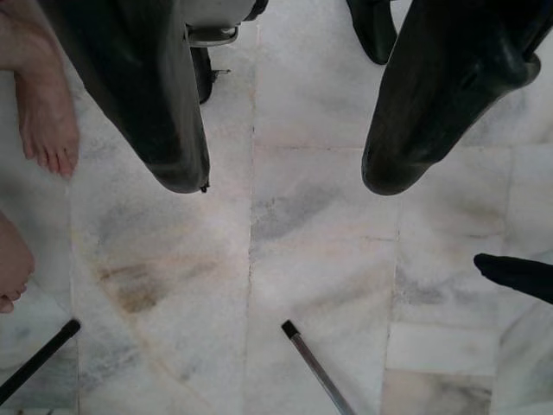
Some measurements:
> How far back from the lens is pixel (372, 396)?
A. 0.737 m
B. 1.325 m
A. 0.737 m
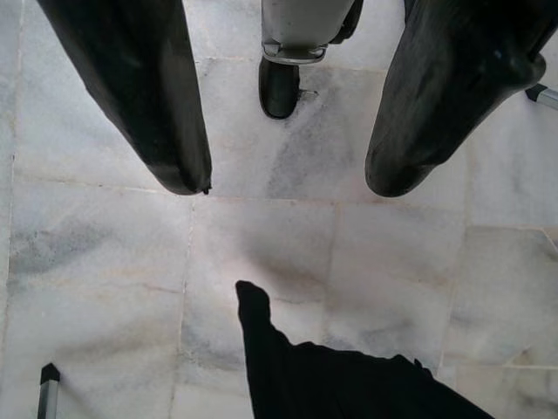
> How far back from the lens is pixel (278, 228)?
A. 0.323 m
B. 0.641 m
B. 0.641 m
